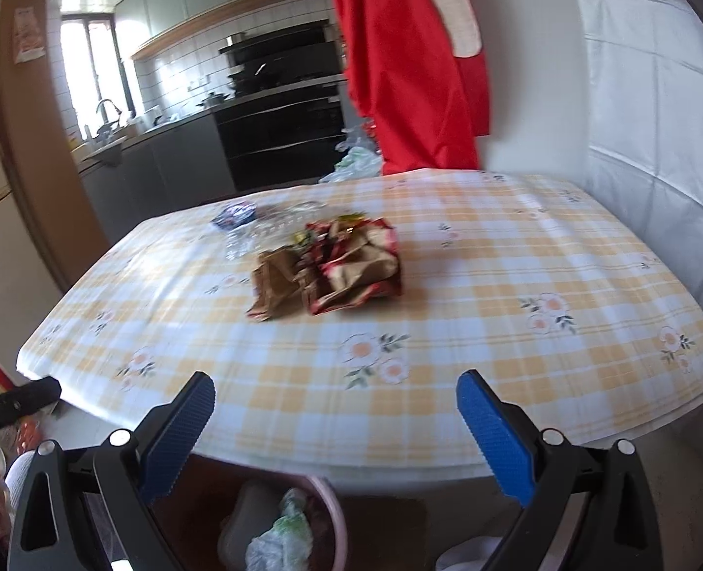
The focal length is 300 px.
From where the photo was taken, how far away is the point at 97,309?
404 mm

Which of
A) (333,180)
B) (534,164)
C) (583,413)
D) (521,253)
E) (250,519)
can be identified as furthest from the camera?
(333,180)

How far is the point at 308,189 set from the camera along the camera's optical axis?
0.650 m

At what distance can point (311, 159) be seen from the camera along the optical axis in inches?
77.72

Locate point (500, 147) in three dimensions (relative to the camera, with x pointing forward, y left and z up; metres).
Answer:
(0.570, -0.336, 0.308)

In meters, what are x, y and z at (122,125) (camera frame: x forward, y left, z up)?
(1.784, 1.955, 1.413)

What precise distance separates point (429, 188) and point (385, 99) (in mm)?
207

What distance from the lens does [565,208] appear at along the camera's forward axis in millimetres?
438

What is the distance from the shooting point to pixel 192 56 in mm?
1844

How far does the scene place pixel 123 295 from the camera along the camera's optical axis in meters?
0.426

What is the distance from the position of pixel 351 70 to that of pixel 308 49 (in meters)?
1.923

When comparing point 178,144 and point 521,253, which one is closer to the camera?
point 521,253

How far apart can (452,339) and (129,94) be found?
126.90 inches

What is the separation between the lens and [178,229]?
0.612 meters

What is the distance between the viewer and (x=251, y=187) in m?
2.127

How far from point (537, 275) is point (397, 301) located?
179 millimetres

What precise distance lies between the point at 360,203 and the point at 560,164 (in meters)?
0.511

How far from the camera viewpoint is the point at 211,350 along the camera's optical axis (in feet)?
0.981

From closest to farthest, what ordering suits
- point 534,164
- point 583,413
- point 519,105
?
point 583,413
point 519,105
point 534,164

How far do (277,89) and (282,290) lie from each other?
1911 mm

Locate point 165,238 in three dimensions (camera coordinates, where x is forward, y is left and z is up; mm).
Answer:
(588, 419, 108)

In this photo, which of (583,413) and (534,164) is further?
(534,164)

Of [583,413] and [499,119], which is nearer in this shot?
[583,413]
